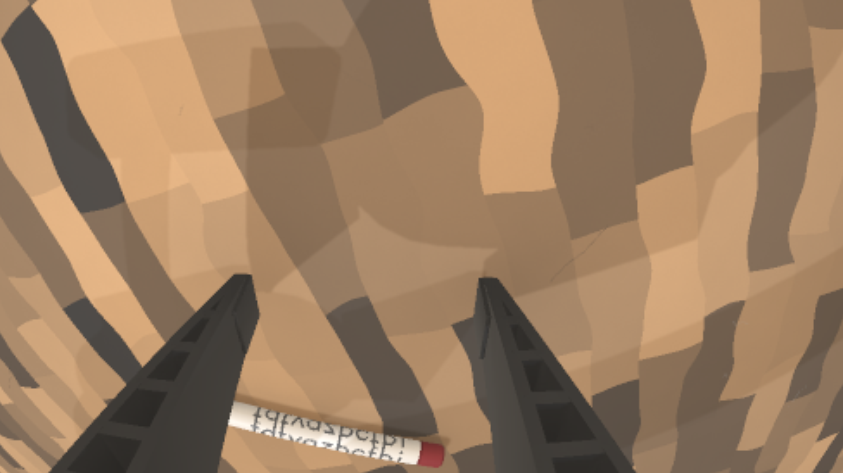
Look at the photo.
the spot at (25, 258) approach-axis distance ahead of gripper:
0.01 m
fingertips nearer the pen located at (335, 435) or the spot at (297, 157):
the spot at (297, 157)
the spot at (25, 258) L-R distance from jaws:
0.13 m to the left
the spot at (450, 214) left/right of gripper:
right
